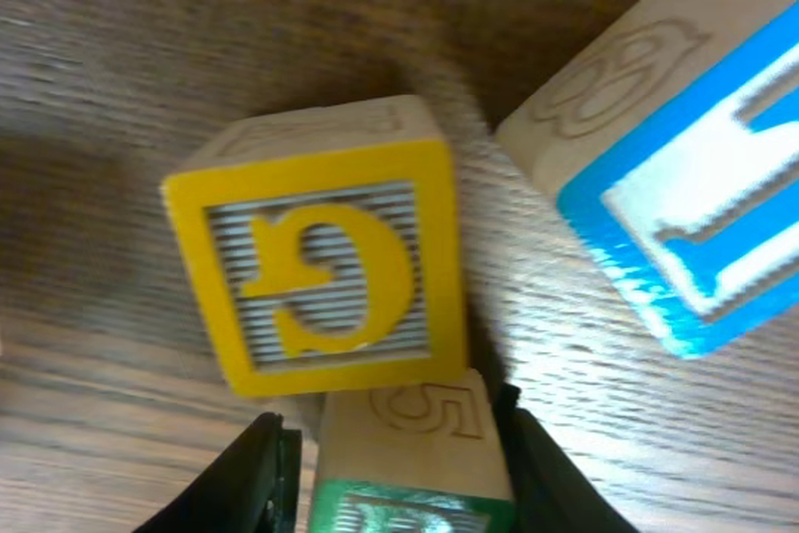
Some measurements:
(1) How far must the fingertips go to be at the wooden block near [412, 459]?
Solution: around 24 mm
